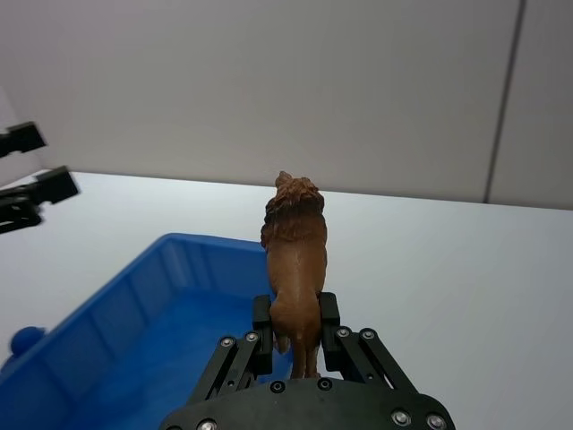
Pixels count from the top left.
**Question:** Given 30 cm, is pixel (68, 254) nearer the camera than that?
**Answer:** no

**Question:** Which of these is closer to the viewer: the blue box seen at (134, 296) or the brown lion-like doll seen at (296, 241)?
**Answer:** the brown lion-like doll

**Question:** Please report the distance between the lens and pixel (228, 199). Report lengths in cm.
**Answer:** 60 cm

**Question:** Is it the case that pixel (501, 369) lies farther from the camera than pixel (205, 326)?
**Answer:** no

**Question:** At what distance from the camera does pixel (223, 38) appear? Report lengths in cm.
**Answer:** 52 cm

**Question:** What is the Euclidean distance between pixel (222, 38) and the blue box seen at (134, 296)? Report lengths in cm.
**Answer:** 39 cm

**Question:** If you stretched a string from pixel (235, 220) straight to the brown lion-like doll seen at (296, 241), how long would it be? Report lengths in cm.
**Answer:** 37 cm

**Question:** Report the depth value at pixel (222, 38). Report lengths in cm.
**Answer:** 53 cm

